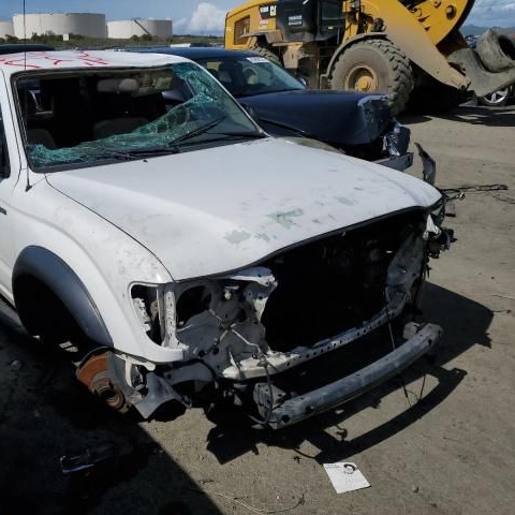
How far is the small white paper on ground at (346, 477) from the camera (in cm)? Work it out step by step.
Opposite edges: (323, 465), (370, 485)
Real size ≈ 24.5 cm
Size in pixels = √((370 − 323)² + (485 − 465)²) = 51 px
Focal length ≈ 550 px
Depth = focal length × real size ÷ size in pixels = 550 × 24.5 ÷ 51 = 264.2 cm
